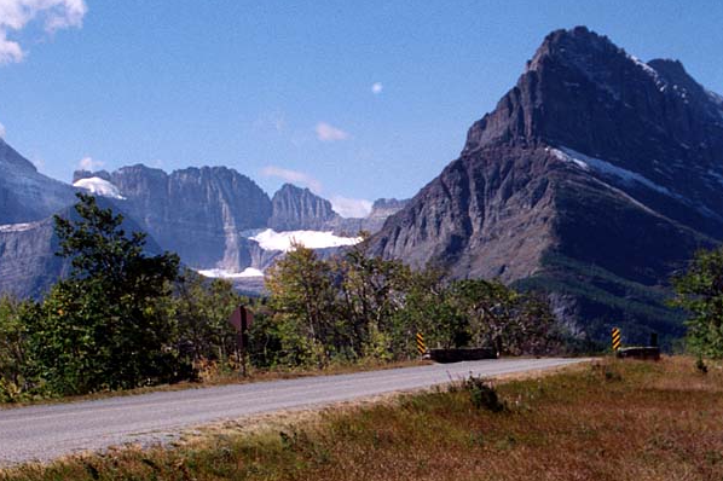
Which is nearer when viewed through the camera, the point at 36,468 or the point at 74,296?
the point at 36,468

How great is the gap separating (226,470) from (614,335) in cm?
4214

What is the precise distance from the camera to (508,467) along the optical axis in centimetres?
1472

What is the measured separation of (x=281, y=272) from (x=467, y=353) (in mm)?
31345

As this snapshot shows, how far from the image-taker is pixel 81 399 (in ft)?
71.8

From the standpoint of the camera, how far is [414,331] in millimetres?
77035

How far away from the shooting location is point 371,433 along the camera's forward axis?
635 inches

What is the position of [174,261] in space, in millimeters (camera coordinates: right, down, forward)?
(-11075, 1276, 41980)

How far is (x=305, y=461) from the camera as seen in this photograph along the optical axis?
531 inches

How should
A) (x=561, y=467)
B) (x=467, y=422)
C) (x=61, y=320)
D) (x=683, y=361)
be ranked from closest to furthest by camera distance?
(x=561, y=467), (x=467, y=422), (x=61, y=320), (x=683, y=361)

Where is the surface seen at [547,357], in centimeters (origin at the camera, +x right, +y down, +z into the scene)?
(1345, 852, 5340)

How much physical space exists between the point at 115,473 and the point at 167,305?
5760 centimetres

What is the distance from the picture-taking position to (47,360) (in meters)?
36.2

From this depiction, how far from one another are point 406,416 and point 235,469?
22.0 feet

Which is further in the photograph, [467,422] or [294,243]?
[294,243]

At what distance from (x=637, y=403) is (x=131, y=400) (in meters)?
16.9

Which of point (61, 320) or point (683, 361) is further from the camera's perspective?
point (683, 361)

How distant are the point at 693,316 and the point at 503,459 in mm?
65541

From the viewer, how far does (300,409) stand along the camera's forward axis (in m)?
17.8

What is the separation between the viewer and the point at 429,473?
13875 mm

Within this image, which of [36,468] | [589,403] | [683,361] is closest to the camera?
[36,468]

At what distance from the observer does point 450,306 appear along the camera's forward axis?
254 feet

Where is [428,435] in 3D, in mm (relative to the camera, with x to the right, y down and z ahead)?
(1543, 4548, 16897)
